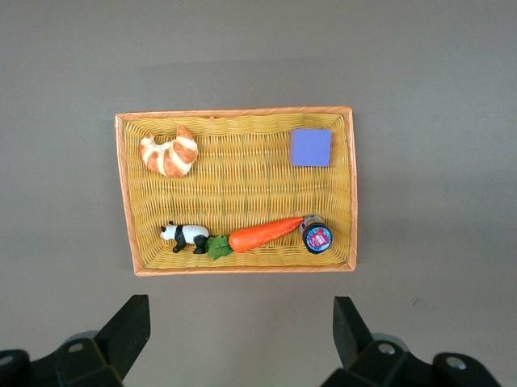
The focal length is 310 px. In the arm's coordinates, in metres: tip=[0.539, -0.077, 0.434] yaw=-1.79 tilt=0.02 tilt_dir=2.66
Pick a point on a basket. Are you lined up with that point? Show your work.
Basket: pixel (243, 183)
Spot straight below the gripper: (257, 204)
Error right in the image ≈ -0.025 m
Error up in the image ≈ 0.042 m
Image right, in the arm's axes = (cos(yaw), sin(yaw)) = (cos(-1.79), sin(-1.79)) = (-0.217, -0.976)
Image up, in the arm's axes = (-sin(yaw), cos(yaw)) = (0.976, -0.217)
Move = error right × image right + error up × image up = -0.025 × (-0.217, -0.976) + 0.042 × (0.976, -0.217) = (0.046, 0.015) m
Goal = tip + move = (0.539, -0.077) + (0.046, 0.015) = (0.585, -0.062) m
Distance to move = √(0.046² + 0.015²) = 0.048 m
Lined up (within 0.02 m)? 0.048 ≥ 0.02, so no
